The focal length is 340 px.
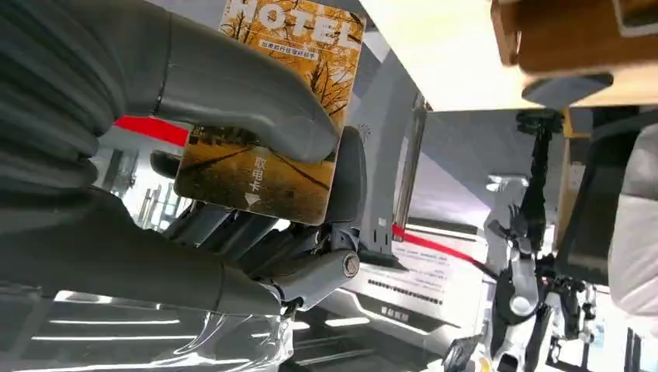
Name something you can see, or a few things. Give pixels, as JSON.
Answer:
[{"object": "orange card", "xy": [291, 184]}]

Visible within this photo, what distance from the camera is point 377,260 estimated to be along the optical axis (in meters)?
1.30

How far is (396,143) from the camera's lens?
4.643 ft

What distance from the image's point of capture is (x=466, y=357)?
4.82m
